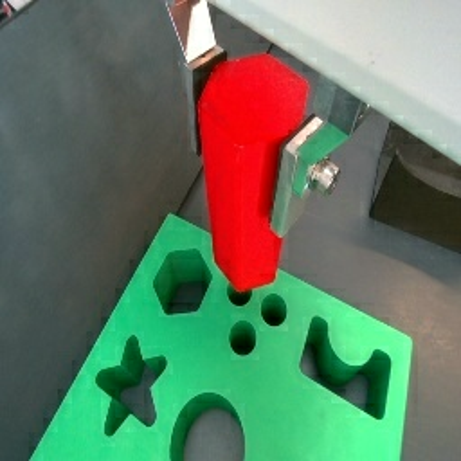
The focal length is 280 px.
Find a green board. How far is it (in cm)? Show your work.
Location: (216, 353)
Endpoints: (98, 338), (409, 338)
Size in the image = 409 - 98 = 311 px
Actual size ≈ 25.2 cm
Depth = focal length * actual size / size in the image = 280 * 25.2 / 311 = 22.7 cm
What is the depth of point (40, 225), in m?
0.25
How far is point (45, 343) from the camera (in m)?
0.25
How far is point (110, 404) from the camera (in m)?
0.21
